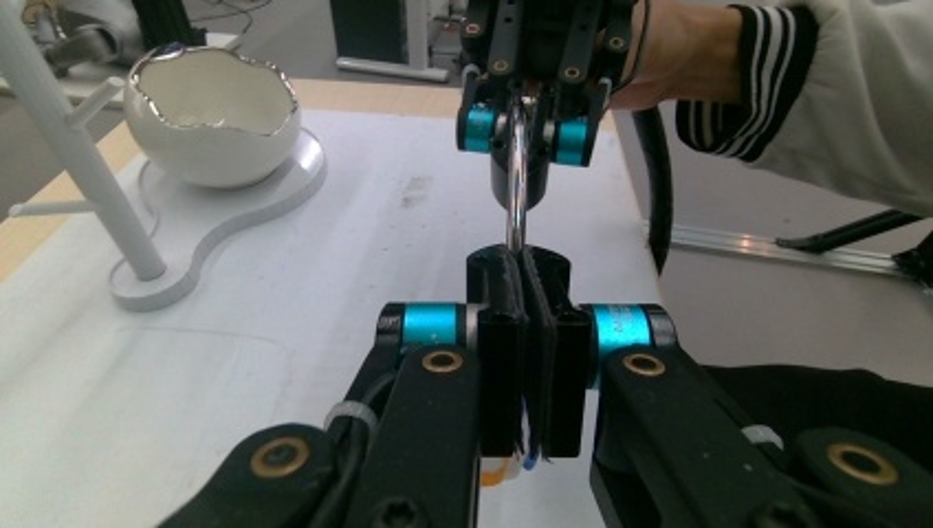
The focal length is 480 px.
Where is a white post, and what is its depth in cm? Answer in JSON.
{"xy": [25, 67], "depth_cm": 24.3}
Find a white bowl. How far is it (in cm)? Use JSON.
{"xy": [207, 100], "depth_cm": 44.1}
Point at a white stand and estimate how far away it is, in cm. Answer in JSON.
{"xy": [199, 214], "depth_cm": 40.4}
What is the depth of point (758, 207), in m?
1.58
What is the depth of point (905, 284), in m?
1.39
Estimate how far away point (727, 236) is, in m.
1.47
